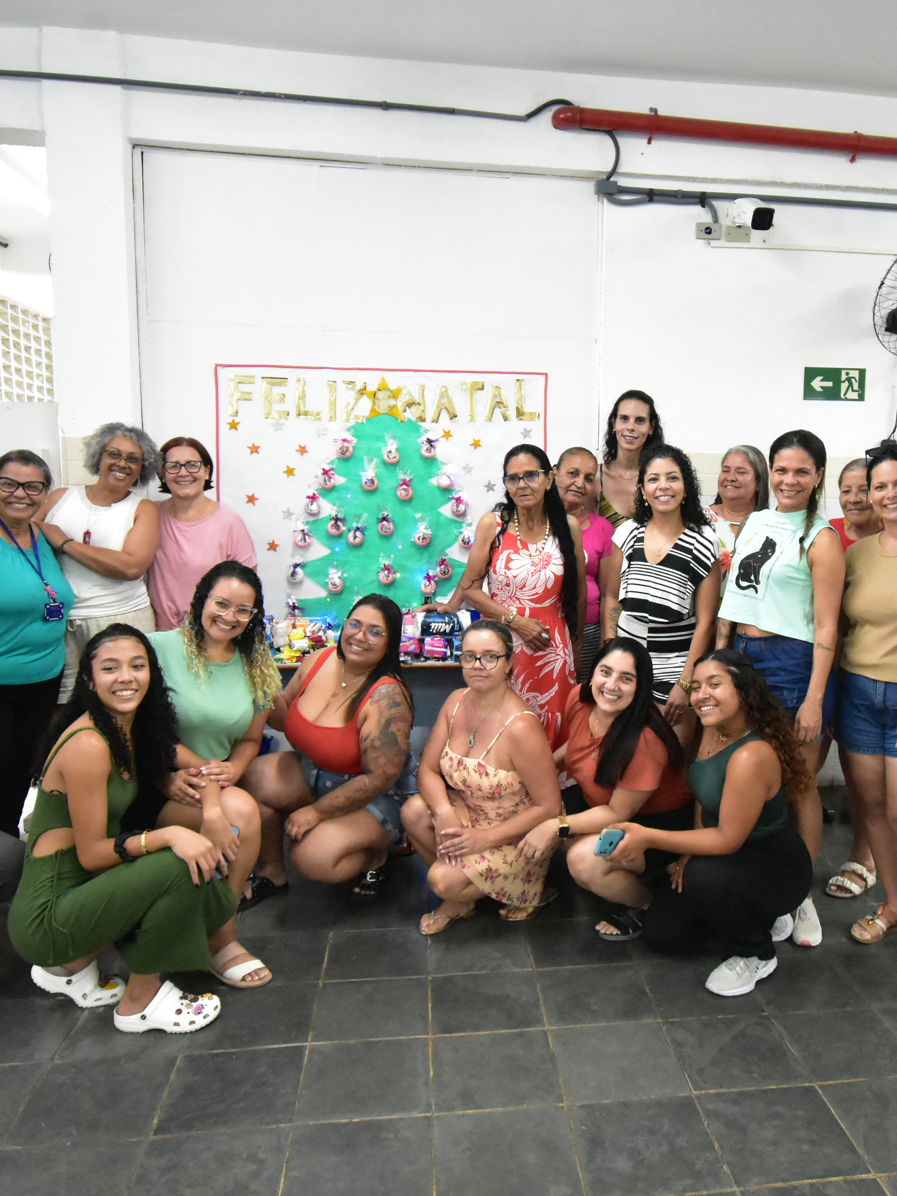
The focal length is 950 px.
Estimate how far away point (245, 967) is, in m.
2.760
